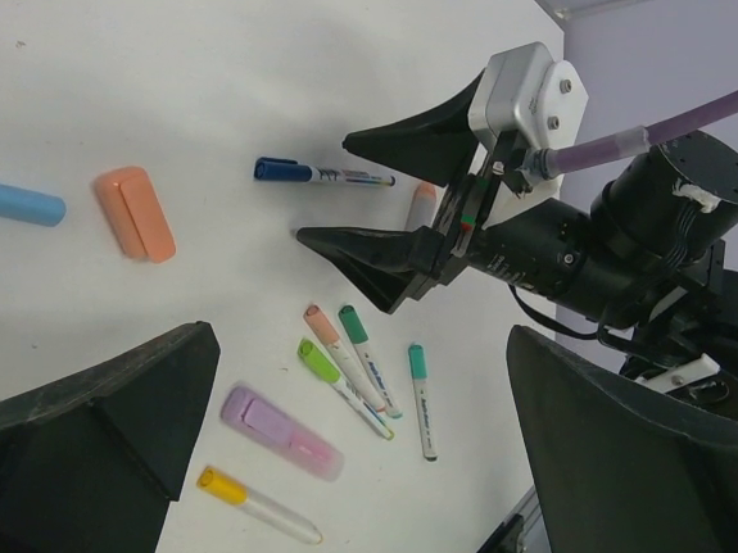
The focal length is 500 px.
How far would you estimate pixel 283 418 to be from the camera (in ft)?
1.026

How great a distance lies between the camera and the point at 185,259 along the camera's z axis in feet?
0.888

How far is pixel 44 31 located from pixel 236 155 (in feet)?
0.351

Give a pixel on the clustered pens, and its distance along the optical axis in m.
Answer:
[367,366], 0.402 m

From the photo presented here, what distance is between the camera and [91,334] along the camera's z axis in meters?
0.233

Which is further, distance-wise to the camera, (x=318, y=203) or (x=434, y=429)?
(x=434, y=429)

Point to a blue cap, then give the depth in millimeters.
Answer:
(17, 203), 199 millimeters

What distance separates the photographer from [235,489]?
29.5cm

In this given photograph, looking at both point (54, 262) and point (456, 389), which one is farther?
point (456, 389)

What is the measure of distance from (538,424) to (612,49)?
835 mm

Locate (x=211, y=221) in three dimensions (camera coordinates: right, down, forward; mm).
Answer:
(-88, -31, 282)

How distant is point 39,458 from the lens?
0.075 meters

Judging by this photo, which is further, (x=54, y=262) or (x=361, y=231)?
(x=361, y=231)

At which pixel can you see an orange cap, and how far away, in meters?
(137, 214), 0.231 meters

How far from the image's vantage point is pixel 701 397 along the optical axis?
0.262 metres

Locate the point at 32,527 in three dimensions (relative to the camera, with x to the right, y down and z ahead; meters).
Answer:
(-0.050, 0.037, 0.074)

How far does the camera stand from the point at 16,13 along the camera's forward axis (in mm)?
203

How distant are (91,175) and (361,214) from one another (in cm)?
20.0

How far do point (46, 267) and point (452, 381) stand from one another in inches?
15.79

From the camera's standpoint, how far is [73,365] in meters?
0.228
